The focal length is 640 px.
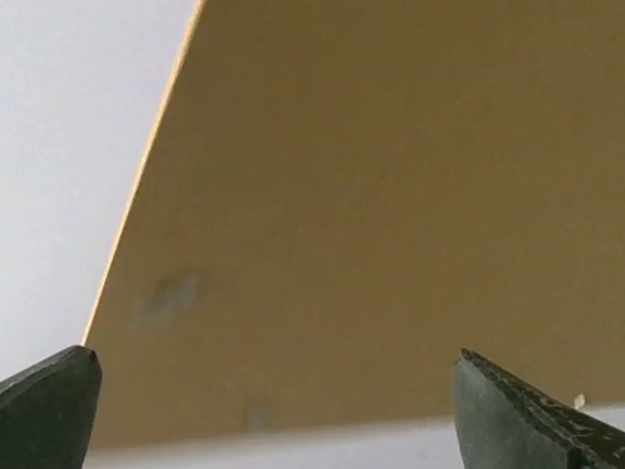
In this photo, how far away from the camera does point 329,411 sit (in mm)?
284

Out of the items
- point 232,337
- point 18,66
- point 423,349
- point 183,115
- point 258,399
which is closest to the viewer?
point 183,115

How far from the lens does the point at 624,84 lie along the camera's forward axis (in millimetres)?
217

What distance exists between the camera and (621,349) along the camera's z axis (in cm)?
35.6

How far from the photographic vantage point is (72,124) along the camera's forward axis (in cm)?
57.4

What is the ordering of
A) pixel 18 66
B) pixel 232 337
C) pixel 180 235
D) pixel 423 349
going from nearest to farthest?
pixel 180 235 < pixel 232 337 < pixel 423 349 < pixel 18 66

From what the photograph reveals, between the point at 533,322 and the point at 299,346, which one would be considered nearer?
the point at 299,346

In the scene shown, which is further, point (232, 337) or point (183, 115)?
point (232, 337)

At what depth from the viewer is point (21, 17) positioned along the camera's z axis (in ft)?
1.859

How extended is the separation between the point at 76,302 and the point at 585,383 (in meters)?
0.431

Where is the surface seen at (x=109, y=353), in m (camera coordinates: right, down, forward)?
(-0.067, 0.039, 0.208)

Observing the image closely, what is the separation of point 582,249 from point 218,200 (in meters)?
0.168

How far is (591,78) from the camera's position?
0.686ft

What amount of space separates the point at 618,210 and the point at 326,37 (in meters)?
0.162

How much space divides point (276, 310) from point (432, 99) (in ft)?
0.291

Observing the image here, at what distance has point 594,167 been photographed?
0.789 ft

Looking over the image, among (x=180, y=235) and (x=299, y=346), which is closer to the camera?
(x=180, y=235)

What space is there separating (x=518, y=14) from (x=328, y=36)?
57mm

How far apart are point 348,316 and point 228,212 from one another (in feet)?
0.252

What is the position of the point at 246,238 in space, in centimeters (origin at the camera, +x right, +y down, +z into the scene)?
(-2.1, 0.2, 20.0)

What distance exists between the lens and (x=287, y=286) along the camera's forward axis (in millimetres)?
221

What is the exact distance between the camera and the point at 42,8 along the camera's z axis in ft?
1.865

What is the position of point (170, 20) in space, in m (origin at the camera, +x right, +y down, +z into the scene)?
(-0.126, -0.188, 0.580)
